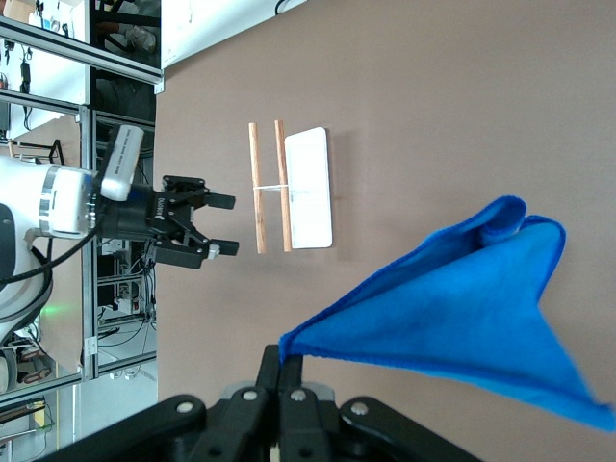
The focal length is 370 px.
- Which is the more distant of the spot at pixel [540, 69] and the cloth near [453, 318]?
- the spot at pixel [540, 69]
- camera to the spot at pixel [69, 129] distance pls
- 181.9 cm
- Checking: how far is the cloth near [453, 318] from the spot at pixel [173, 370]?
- 110.6 cm
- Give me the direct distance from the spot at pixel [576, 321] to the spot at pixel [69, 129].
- 212.8 cm
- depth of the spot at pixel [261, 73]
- 87.9 cm
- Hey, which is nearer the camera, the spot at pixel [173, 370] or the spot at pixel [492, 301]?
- the spot at pixel [492, 301]
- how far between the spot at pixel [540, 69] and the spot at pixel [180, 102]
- 93.8 cm
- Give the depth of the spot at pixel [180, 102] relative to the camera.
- 110.8 cm
